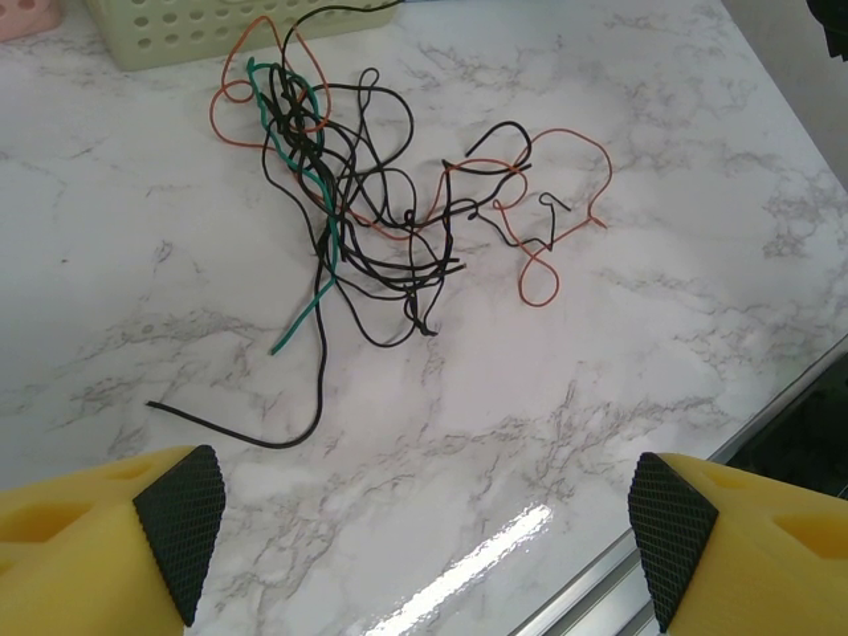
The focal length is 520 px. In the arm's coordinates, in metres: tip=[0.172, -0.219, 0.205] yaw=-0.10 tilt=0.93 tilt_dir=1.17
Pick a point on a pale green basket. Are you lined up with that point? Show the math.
Pale green basket: pixel (149, 33)
Going straight down, the gripper lands at: (289, 496)
Error right in the image ≈ -0.106 m
Error up in the image ≈ 0.236 m
Image right, in the arm's axes = (cos(yaw), sin(yaw)) = (cos(-0.10), sin(-0.10)) = (0.995, -0.100)
Image up, in the arm's axes = (-sin(yaw), cos(yaw)) = (0.100, 0.995)
Move = error right * image right + error up * image up = -0.106 * (0.995, -0.100) + 0.236 * (0.100, 0.995) = (-0.082, 0.245) m
Goal = tip + move = (0.172, -0.219) + (-0.082, 0.245) = (0.090, 0.026) m
Distance to move = sqrt((-0.082)^2 + 0.245^2) = 0.258 m
Lined up (within 0.02 m)? 0.258 >= 0.02, so no
